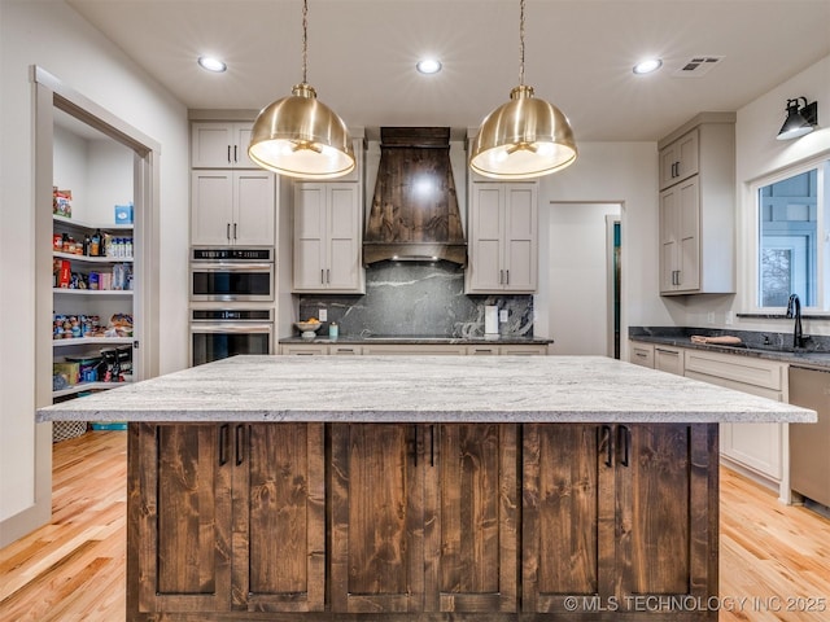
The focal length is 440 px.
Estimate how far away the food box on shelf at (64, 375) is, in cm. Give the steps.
Endpoints: (63, 359), (63, 388)
Actual size ≈ 25.9 cm
Size in pixels = 388 - 359 = 29 px
Distance = focal length × actual size / size in pixels = 440 × 25.9 / 29 = 393.0 cm
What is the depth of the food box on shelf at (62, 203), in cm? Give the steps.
Endpoints: (62, 189), (62, 216)
Actual size ≈ 24.6 cm
Size in pixels = 216 - 189 = 27 px
Distance = focal length × actual size / size in pixels = 440 × 24.6 / 27 = 400.9 cm
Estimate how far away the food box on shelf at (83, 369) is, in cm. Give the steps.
Endpoints: (66, 362), (103, 362)
Actual size ≈ 35.2 cm
Size in pixels = 103 - 66 = 37 px
Distance = focal length × actual size / size in pixels = 440 × 35.2 / 37 = 418.6 cm
